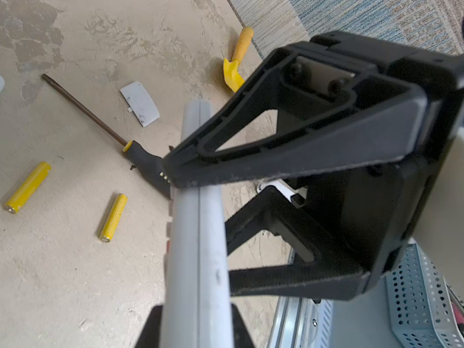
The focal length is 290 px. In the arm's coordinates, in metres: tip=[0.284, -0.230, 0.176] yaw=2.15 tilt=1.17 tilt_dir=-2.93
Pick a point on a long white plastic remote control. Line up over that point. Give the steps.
Long white plastic remote control: at (199, 245)
Where the gripper would land: (33, 339)
Gap right in the image ≈ -0.020 m, ignoring height (the point only appears right of the landing spot because of the viewpoint)
Gap up in the image ≈ 0.013 m
Image right, in the arm's axes = (cos(yaw), sin(yaw)) = (cos(2.15), sin(2.15)) = (-0.547, 0.837)
Image up, in the arm's axes = (-sin(yaw), cos(yaw)) = (-0.837, -0.547)
Move = gap right * image right + gap up * image up = -0.020 * (-0.547, 0.837) + 0.013 * (-0.837, -0.547) = (0.000, -0.024) m
Target = tip + move = (0.284, -0.230) + (0.000, -0.024) = (0.284, -0.254) m
Length of the move = sqrt(0.000^2 + (-0.024)^2) = 0.024 m
Already lined up (within 0.02 m)? 0.024 >= 0.02, so no
